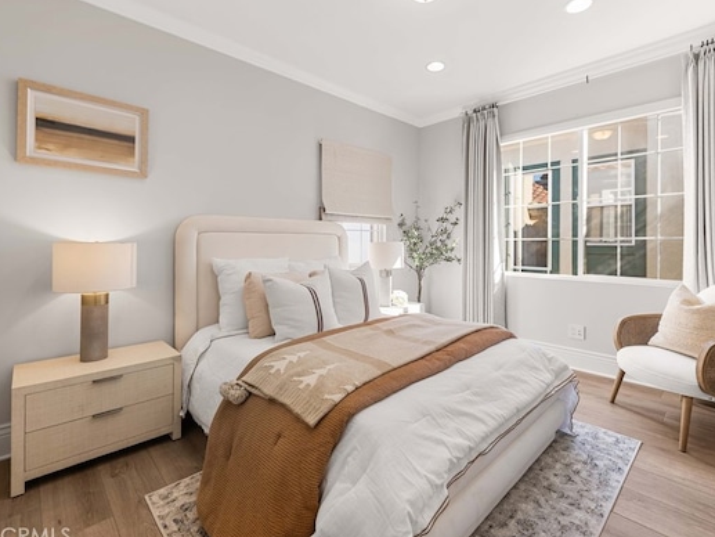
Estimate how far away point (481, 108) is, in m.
3.969
